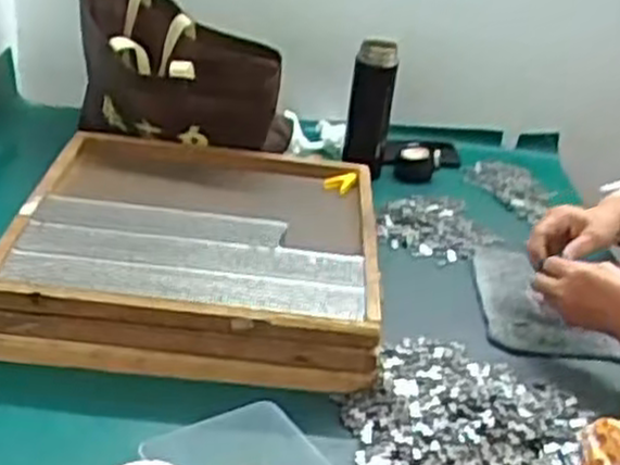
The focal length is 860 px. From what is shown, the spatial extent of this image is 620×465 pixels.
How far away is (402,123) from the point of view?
1293mm

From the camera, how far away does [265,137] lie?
3.738 ft

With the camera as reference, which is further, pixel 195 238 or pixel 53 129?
pixel 53 129

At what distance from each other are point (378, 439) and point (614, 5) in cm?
98.3

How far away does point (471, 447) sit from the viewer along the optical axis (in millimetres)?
776

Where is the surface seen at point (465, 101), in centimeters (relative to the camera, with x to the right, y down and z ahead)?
(23.8, -20.1, 132.1)

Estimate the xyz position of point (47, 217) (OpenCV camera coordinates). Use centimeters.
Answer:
(-28.2, -1.6, 93.2)

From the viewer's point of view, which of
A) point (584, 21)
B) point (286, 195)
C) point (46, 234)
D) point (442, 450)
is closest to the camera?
point (442, 450)

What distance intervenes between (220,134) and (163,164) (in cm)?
8.4

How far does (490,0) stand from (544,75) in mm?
157

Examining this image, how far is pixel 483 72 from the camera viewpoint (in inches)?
52.76

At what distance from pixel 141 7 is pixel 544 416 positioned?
0.748m

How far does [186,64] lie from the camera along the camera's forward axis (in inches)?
40.30

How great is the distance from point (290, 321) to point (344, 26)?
545 millimetres

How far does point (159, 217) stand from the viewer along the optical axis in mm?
962

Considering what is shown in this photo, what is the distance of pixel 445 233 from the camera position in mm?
1138

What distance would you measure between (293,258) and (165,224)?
15.3 cm

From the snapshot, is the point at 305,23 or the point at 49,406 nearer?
the point at 49,406

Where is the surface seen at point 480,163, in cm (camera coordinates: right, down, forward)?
(26.1, -10.6, 132.0)

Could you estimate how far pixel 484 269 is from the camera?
108.0 cm

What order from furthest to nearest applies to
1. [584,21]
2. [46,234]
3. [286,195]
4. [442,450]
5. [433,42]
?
[584,21], [433,42], [286,195], [46,234], [442,450]

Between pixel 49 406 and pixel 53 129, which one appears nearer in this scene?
pixel 49 406

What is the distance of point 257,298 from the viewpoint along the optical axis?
83.4 centimetres
